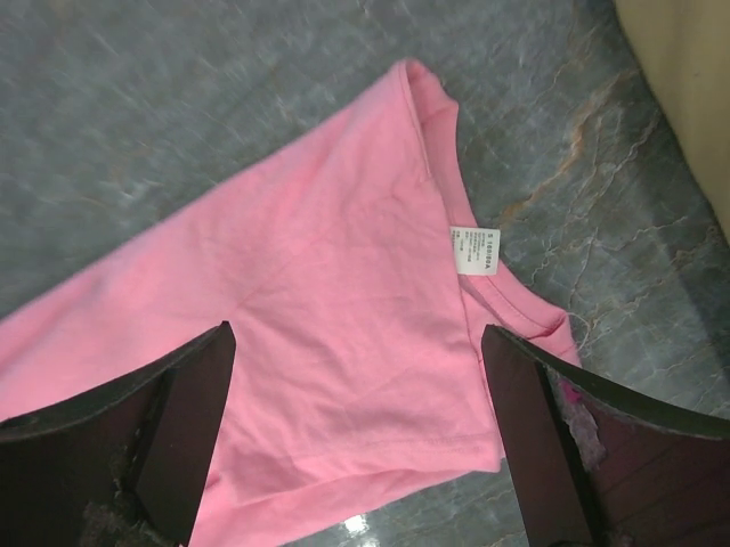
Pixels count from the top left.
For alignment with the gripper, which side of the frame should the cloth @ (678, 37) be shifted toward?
left

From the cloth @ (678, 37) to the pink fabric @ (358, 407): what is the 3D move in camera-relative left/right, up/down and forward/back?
16.5 cm left / 21.0 cm down / 6.6 cm forward

